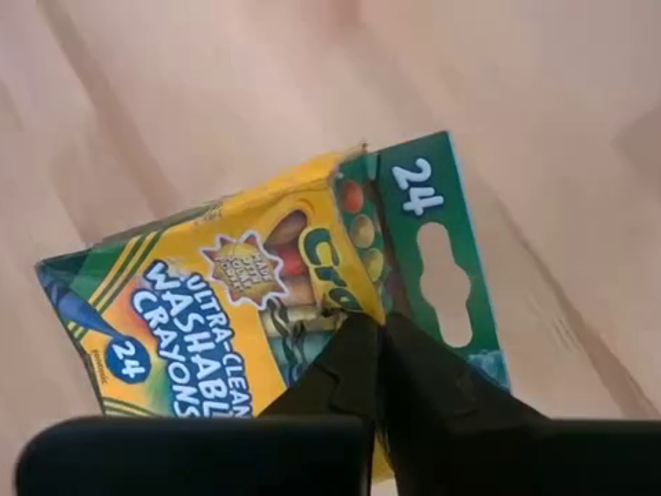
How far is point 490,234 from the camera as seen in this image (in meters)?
0.176

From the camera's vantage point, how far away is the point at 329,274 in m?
0.103

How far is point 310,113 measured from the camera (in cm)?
20.0

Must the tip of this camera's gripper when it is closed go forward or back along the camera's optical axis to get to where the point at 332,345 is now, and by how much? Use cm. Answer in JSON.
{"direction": "back", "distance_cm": 2.5}

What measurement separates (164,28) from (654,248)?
9.37 inches

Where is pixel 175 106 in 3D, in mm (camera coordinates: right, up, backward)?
(-76, 70, -222)

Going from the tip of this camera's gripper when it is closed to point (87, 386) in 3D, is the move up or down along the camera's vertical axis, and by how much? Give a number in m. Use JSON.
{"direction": "down", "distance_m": 0.054}

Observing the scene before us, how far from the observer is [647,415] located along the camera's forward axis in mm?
159

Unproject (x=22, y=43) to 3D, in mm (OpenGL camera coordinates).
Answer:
(-172, 115, -253)

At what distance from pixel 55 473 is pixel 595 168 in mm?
184

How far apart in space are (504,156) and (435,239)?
0.080 m

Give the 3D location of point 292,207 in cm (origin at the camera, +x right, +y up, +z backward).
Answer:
(-0.9, 0.9, -10.2)

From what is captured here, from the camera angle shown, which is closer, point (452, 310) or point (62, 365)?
point (452, 310)

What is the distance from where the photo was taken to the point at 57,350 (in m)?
0.244

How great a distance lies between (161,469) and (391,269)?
0.082 m

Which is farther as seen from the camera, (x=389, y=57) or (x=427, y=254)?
(x=389, y=57)

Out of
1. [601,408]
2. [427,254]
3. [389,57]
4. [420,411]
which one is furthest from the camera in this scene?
[389,57]

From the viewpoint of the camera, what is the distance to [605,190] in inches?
6.45

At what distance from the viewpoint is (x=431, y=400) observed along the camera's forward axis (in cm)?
6.4

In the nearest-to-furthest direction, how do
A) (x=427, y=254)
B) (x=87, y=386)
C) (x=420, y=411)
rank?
(x=420, y=411), (x=427, y=254), (x=87, y=386)

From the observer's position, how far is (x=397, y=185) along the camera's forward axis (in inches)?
4.48

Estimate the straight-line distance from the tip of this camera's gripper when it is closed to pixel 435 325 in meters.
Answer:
0.017

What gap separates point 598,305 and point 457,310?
0.082 meters

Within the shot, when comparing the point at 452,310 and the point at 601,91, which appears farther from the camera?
the point at 601,91

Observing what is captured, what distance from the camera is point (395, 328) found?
0.301 ft

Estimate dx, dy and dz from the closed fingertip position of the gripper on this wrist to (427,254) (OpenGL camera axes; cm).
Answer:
(1.2, 1.8, -0.7)
